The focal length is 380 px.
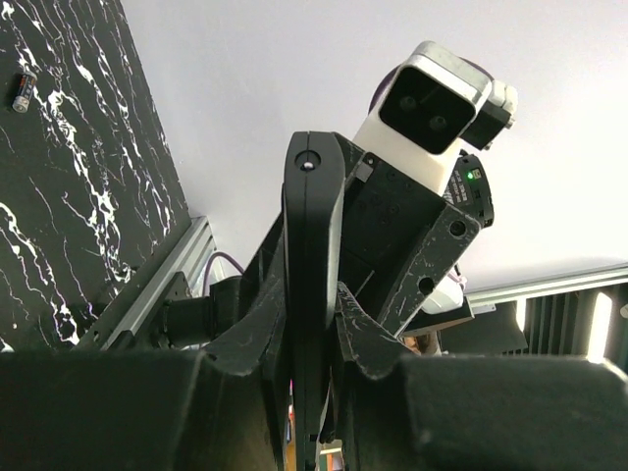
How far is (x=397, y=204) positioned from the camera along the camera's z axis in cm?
20.2

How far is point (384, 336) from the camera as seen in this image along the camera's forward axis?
0.297 ft

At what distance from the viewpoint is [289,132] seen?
718mm

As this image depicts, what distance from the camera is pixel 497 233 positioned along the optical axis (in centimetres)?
81.1

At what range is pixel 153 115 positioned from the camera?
0.611 m

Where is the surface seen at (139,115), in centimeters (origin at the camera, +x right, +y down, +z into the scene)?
(-26.0, -18.3, 56.2)

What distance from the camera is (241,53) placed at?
656 millimetres

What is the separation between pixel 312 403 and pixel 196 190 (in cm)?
70.4

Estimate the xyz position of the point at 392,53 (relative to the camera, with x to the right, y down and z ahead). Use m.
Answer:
(0.133, -0.324, 0.663)

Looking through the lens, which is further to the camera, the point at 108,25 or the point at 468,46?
the point at 468,46

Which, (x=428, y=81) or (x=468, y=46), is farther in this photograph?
(x=468, y=46)

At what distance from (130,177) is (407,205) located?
426 millimetres

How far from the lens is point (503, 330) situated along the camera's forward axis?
0.942m

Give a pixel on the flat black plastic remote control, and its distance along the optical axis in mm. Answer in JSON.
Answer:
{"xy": [310, 244], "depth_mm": 81}

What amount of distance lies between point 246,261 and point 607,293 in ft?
8.899

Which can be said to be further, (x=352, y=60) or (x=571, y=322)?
(x=571, y=322)

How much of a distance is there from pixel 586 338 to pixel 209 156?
337.3 cm

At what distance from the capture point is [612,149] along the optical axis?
0.740 metres
